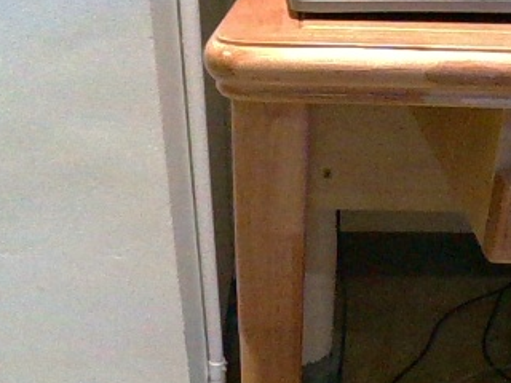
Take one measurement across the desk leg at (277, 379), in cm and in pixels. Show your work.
Real size: about 3.7 cm
Opposite edges: (241, 379), (301, 379)
Apparent size = 301 - 241 = 60 px
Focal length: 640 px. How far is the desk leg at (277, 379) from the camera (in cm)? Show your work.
Depth = focal length * real size / apparent size = 640 * 3.7 / 60 = 39.5 cm
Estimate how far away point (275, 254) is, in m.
0.35
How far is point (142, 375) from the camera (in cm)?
77.8
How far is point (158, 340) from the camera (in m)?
0.75
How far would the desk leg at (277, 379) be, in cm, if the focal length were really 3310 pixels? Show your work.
Depth = focal length * real size / apparent size = 3310 * 3.7 / 60 = 204.1 cm
